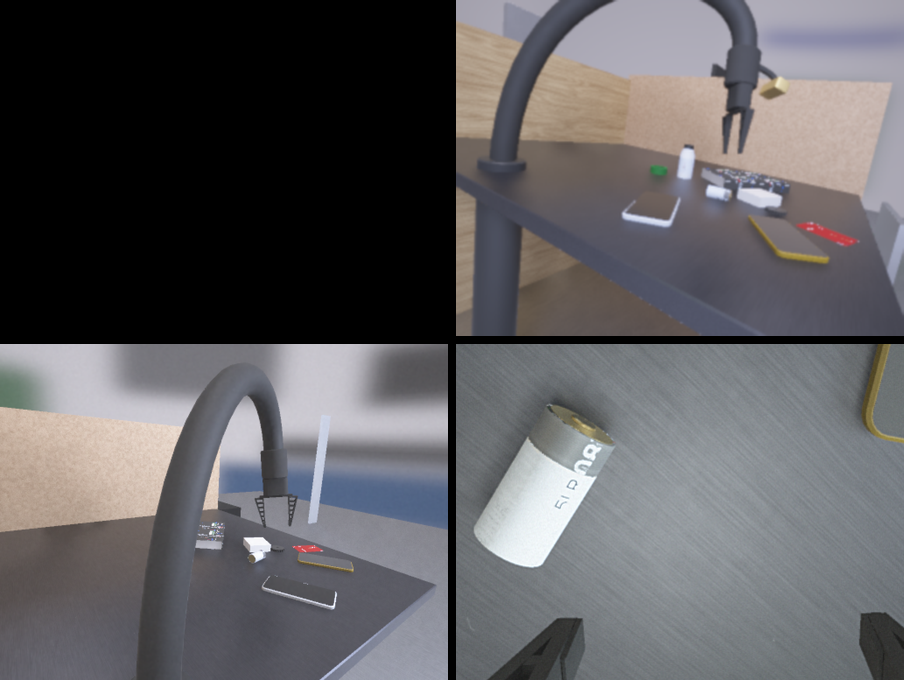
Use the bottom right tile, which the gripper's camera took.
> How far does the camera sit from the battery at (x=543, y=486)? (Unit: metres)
0.215 m
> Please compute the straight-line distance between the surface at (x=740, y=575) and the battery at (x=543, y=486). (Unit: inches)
3.5 in
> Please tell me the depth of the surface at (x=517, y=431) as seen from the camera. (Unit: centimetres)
23.4 cm
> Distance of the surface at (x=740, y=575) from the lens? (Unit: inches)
10.2 in
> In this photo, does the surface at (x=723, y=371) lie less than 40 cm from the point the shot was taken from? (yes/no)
yes
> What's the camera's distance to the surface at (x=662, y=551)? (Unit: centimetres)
25.3 cm
